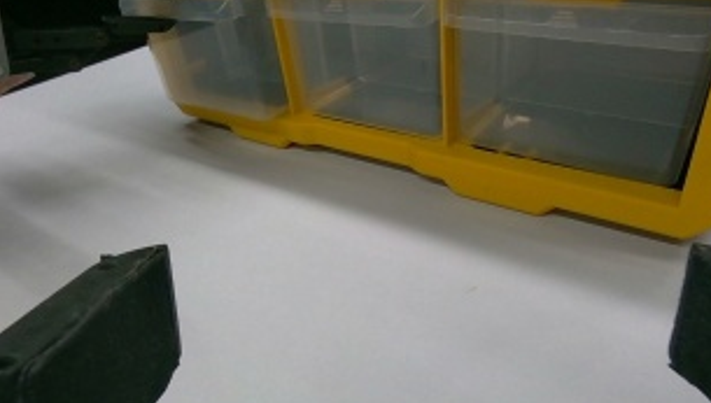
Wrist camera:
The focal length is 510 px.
<question>Tell me the distance from the camera to the point at 17,168. (Unit: metres) Number only.</question>
<answer>0.415</answer>
<question>For this image, determine the depth of the point at 199,371. (Unit: metres) Number only.</question>
<answer>0.207</answer>
<question>I want to know how far the point at 395,196 is from the camera. (Unit: metres) Number only.</question>
<answer>0.296</answer>
<question>Which sits closer to the camera, the point at 215,364 or the point at 43,182, in this frame?</question>
<answer>point at 215,364</answer>
<question>Depth to the point at 667,271, please. (Unit: metres) Number only.</question>
<answer>0.211</answer>
<question>If I'm looking through this camera, how far away is the point at 595,203? (Unit: metres) Number only.</question>
<answer>0.236</answer>
<question>How far are the point at 43,182 and the point at 17,168 from each other? (Unit: metres) Number only.</question>
<answer>0.050</answer>
<question>Measure the point at 595,203 to the point at 667,271, straight line. (Unit: metres) Number only.</question>
<answer>0.044</answer>
